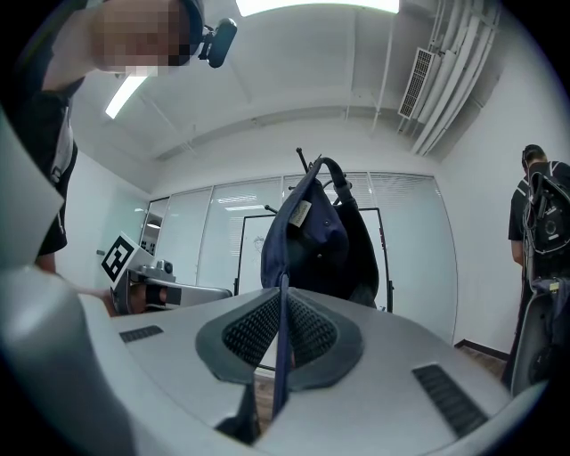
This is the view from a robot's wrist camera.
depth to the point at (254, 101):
156.0 cm
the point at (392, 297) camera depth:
75.5 cm
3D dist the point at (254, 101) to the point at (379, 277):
259.9 cm
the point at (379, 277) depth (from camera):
83.2 cm
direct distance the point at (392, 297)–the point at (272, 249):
113.0 cm
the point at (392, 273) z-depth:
113.4 cm
